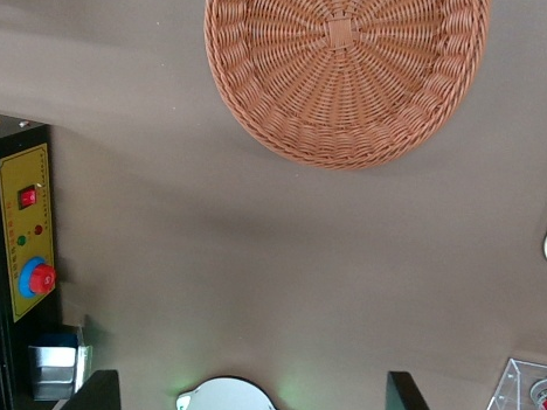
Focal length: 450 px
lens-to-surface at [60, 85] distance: 0.607 m.
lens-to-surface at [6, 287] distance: 0.591 m.
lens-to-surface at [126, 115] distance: 0.606 m.
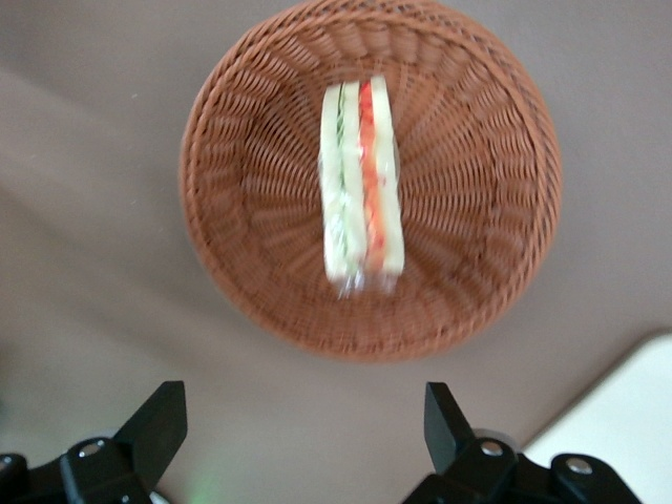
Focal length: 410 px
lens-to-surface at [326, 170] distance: 0.280 m.
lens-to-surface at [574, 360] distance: 0.413 m.
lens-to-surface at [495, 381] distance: 0.436 m.
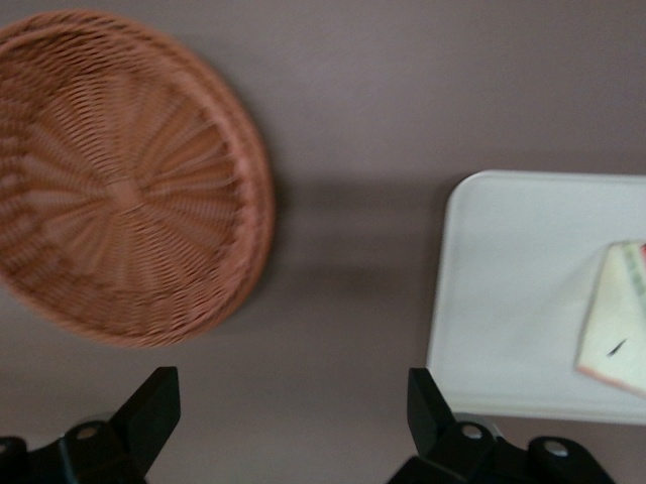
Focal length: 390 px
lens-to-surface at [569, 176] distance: 0.361 m.
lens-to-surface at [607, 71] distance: 0.335 m.
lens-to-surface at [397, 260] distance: 0.397 m.
